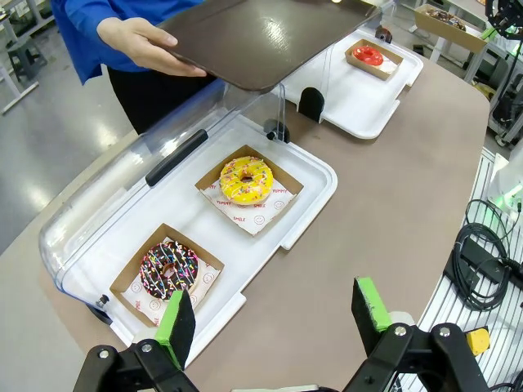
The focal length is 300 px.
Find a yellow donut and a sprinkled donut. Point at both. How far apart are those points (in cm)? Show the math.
Yellow donut: at (246, 177), depth ≈ 51.7 cm
Sprinkled donut: at (169, 265), depth ≈ 42.1 cm
Gap across the image ≈ 17.6 cm
Depth gap = 51.7 - 42.1 = 9.6 cm
Total distance = sqrt(gap across the image^2 + depth gap^2) = sqrt(17.6^2 + 9.6^2) = 20.0 cm
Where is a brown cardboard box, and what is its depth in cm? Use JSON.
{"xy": [426, 22], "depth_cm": 40.7}
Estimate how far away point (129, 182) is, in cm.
32.6
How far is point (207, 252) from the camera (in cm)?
44.2
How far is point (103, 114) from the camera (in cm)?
188.3
